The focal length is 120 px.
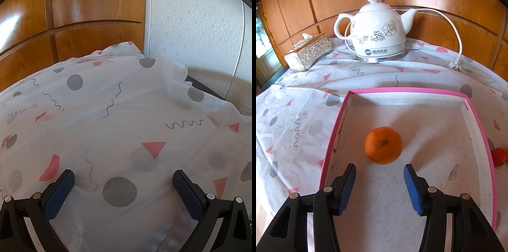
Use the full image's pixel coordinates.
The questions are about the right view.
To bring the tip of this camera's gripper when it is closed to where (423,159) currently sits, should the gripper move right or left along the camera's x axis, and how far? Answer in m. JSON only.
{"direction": "right", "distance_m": 0.050}

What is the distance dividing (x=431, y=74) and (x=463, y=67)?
17.7 cm

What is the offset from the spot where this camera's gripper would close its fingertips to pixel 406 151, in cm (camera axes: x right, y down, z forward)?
(3.1, -1.5, 0.7)

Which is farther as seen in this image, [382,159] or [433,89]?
[433,89]

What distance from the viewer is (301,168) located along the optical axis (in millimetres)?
131

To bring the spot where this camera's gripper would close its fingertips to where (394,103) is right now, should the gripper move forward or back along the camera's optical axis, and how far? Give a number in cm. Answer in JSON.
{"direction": "forward", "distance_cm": 4.8}

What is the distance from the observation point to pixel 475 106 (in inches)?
6.67

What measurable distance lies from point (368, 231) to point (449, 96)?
0.662 ft

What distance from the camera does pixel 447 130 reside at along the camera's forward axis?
0.475ft

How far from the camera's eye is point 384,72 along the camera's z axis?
0.212 meters

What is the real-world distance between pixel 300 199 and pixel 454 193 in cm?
14.7

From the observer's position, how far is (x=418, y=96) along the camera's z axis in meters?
0.163

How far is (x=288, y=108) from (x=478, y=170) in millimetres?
373

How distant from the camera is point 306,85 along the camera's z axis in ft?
0.832

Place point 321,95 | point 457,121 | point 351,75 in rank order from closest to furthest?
point 457,121
point 321,95
point 351,75

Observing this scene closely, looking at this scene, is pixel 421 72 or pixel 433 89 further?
pixel 421 72

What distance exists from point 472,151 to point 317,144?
0.219 meters

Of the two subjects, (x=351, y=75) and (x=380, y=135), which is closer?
(x=380, y=135)

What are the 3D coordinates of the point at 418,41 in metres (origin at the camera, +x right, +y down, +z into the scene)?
(0.115, -0.271, 0.295)

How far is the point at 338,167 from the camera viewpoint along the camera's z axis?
4.91 inches

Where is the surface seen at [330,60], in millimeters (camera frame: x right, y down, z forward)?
(-162, -214, 318)

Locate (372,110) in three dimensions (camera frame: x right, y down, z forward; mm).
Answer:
(-13, -23, 173)

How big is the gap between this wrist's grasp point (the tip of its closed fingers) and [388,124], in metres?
0.057

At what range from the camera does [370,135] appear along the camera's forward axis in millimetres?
113

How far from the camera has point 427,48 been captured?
0.286 metres

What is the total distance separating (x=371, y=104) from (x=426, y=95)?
0.274 feet

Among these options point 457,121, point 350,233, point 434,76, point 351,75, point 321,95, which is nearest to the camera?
point 350,233
